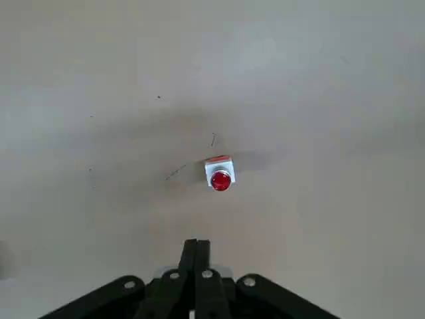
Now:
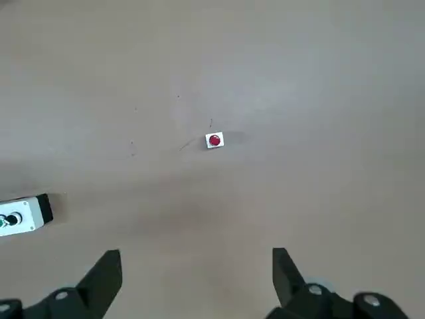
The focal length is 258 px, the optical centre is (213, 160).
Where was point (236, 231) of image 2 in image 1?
hidden
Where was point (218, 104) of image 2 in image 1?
[225, 110]
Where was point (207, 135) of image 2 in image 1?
[208, 168]
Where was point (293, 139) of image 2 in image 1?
[343, 164]
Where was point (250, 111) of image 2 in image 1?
[278, 120]
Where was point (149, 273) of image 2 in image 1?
out of view
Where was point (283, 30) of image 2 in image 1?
out of view
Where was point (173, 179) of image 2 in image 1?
[158, 224]
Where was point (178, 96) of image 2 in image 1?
[159, 96]
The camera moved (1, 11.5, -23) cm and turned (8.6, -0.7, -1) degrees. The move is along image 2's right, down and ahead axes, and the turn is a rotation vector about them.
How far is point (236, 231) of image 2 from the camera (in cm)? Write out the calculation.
Same point in image 1: hidden, so can't triangulate
Depth ≈ 63.3 cm
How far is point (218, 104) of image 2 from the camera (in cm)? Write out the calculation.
Same point in image 1: (225, 110)
Lens distortion: small
Corrected for the turn = (225, 110) rotated by (-8.6, 0.7, 1) degrees = (228, 150)
Disparity in y = 150 − 104 = 46 px
Pixels from centre = 150 − 160 = -10 px
Depth = (focal length × move down − pixels from centre × move ahead) ÷ disparity = (258 × 11.5 − (-10) × (-23)) ÷ 46 = (2967 − 230) ÷ 46 = 2737 ÷ 46 = 59.5 cm
